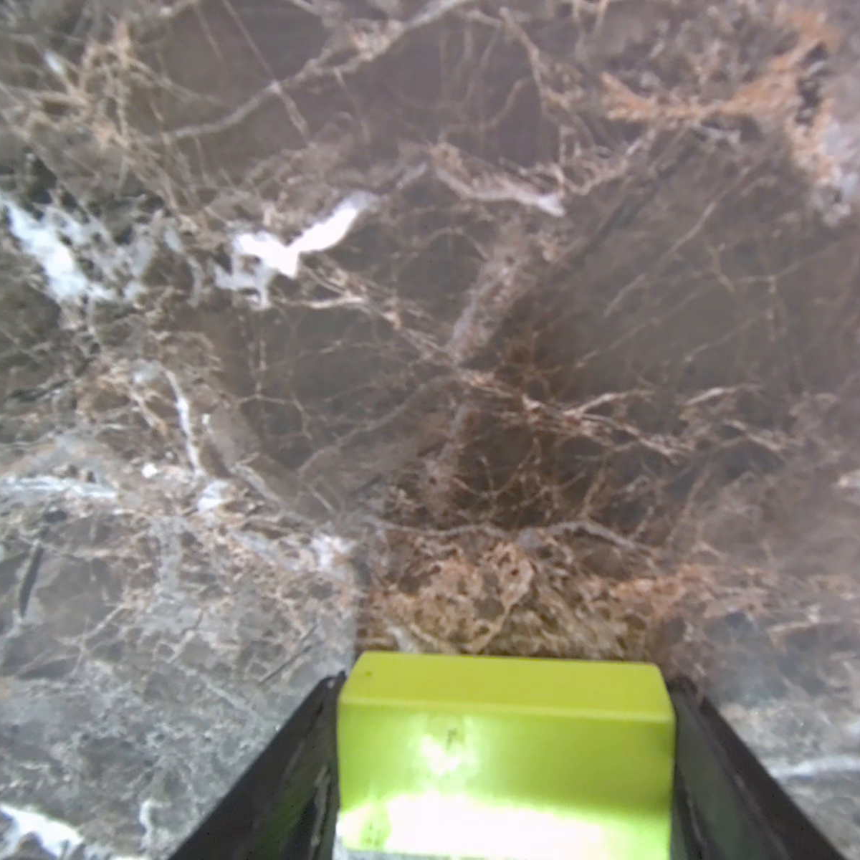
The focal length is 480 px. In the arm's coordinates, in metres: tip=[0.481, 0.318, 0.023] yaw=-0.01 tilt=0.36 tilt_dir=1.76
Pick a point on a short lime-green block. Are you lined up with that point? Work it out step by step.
Short lime-green block: pixel (500, 757)
Spot straight below the gripper: (505, 706)
Offset right in the image ~ 0.000 m
Offset up in the image ~ 0.001 m
Image right, in the arm's axes = (cos(yaw), sin(yaw)) = (cos(-0.01), sin(-0.01)) = (1.000, -0.010)
Image up, in the arm's axes = (-sin(yaw), cos(yaw)) = (0.010, 1.000)
Move = offset right * image right + offset up * image up = 0.000 * (1.000, -0.010) + 0.001 * (0.010, 1.000) = (0.000, 0.001) m
Target = tip + move = (0.481, 0.318) + (0.000, 0.001) = (0.481, 0.319) m
Distance to move = sqrt(0.000**2 + 0.001**2) = 0.001 m
Lined up (within 0.02 m)? 0.001 < 0.02, so yes
